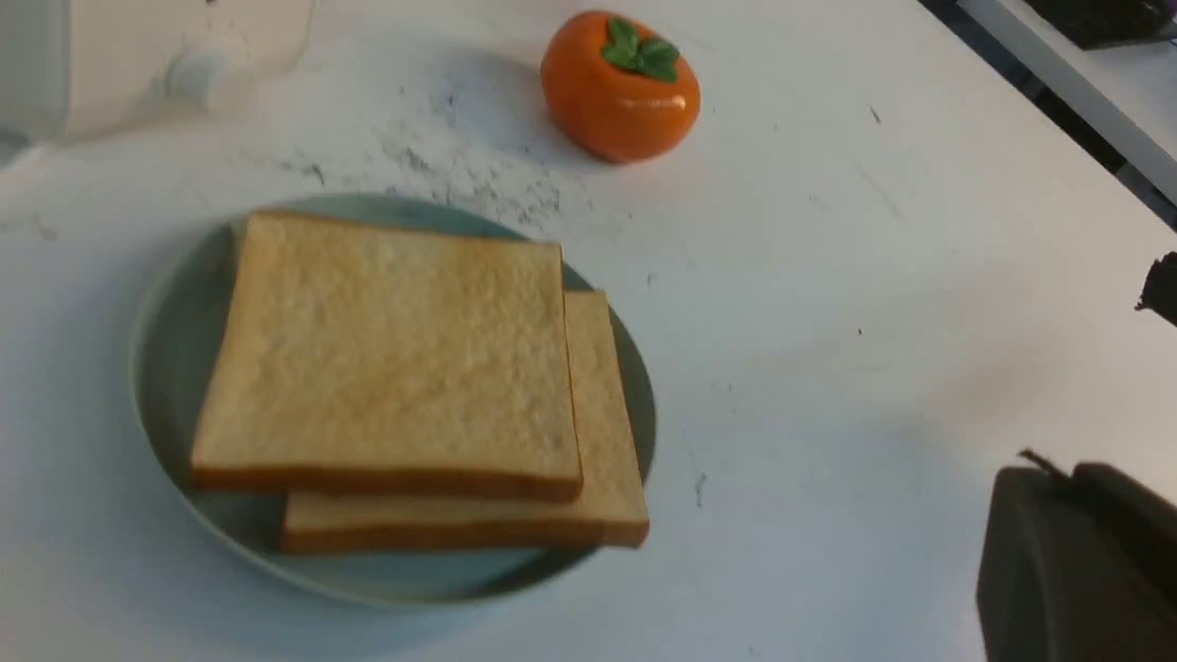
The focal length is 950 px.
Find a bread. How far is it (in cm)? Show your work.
Location: (388, 388)
Edges: (220, 351), (566, 360)
Apparent size = √((566 - 220)² + (360 - 351)²) = 346 px
Actual size ≈ 10.9 cm
Depth = focal length · actual size / apparent size = 950 · 10.9 / 346 = 29.9 cm
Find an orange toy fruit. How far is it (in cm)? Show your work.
Location: (619, 81)
Edges: (551, 42), (684, 136)
Apparent size = √((684 - 551)² + (136 - 42)²) = 163 px
Actual size ≈ 8.4 cm
Depth = focal length · actual size / apparent size = 950 · 8.4 / 163 = 49.0 cm
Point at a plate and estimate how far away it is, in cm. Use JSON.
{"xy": [430, 578], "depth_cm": 30.2}
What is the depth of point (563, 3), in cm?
61.5
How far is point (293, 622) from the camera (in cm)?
28.0
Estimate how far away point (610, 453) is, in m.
0.331
